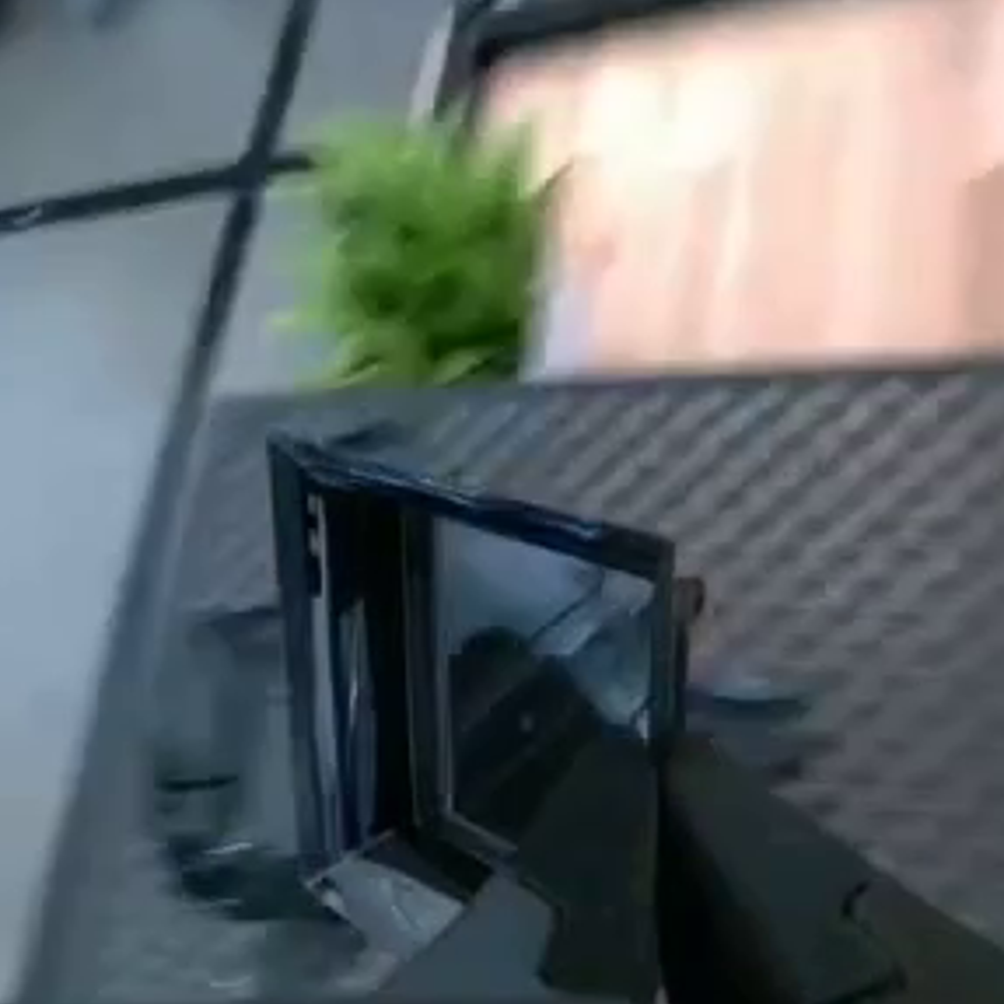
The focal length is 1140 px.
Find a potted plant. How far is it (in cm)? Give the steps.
Position in the image: (418, 299)
Endpoints: (318, 248), (537, 267)
Size in pixels = √((537 - 318)² + (267 - 248)²) = 220 px
True size ≈ 7.9 cm
Depth = focal length × true size / size in pixels = 1140 × 7.9 / 220 = 40.9 cm
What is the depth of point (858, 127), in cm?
48.7
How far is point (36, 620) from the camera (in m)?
1.862
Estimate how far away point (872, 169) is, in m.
0.478
